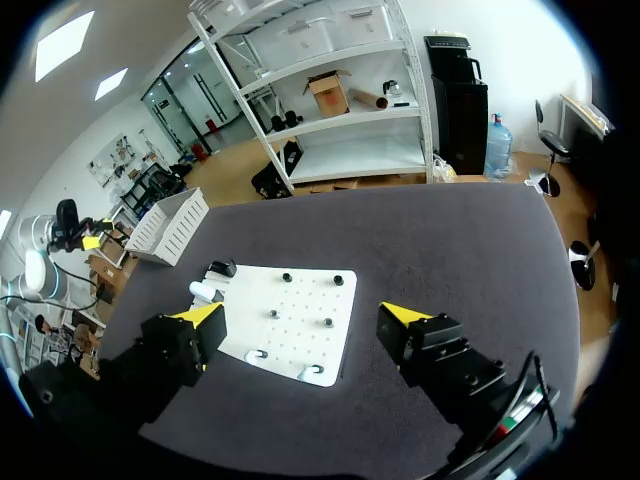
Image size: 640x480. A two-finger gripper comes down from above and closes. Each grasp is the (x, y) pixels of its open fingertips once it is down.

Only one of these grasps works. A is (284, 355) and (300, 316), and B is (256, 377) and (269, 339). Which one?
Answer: B

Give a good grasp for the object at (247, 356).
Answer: [[257, 380], [265, 336]]

